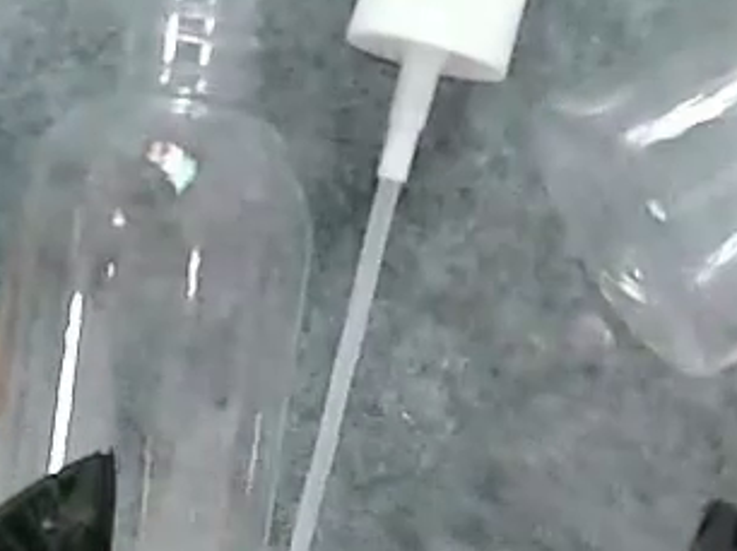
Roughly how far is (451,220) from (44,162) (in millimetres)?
67

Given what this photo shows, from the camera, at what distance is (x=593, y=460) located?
0.194 meters

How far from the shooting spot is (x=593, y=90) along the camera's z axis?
183 millimetres

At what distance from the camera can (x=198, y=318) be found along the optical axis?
17.5 centimetres

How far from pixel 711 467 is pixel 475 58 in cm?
8.7

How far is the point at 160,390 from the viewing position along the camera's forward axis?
17.6 centimetres

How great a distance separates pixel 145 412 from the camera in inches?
6.93

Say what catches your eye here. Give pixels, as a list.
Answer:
- clear bottle (155, 323)

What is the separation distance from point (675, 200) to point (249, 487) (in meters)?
0.083

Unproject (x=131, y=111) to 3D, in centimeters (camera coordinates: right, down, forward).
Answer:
(-3.7, -2.6, 17.1)

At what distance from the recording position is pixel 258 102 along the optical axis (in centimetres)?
17.6

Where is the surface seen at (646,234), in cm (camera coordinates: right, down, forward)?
(4.4, -0.6, 18.6)

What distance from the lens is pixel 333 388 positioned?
184 mm

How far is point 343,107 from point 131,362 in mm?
53

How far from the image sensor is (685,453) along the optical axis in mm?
195
